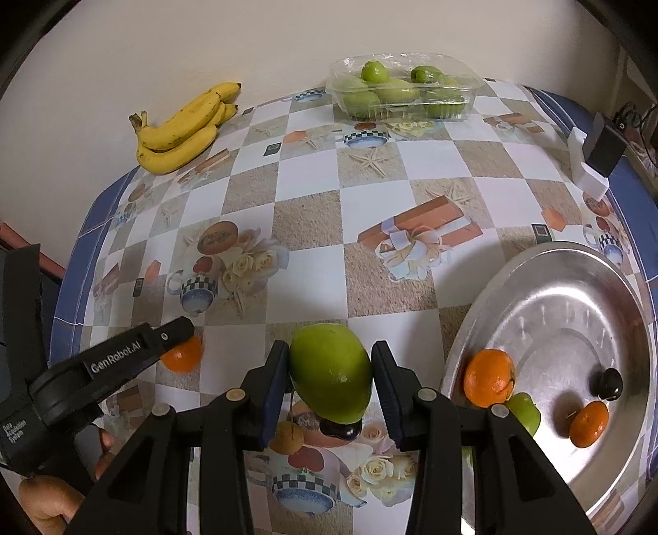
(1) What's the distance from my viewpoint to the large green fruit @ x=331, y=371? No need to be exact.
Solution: around 10 centimeters
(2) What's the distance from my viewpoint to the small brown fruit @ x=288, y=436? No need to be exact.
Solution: around 14 centimeters
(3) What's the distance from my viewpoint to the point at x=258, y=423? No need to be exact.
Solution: around 7 centimeters
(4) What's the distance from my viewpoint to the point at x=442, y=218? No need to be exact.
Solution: around 19 centimeters
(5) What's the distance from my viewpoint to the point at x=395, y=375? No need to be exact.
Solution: around 9 centimeters
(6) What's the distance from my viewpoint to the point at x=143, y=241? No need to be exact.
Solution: around 28 centimeters
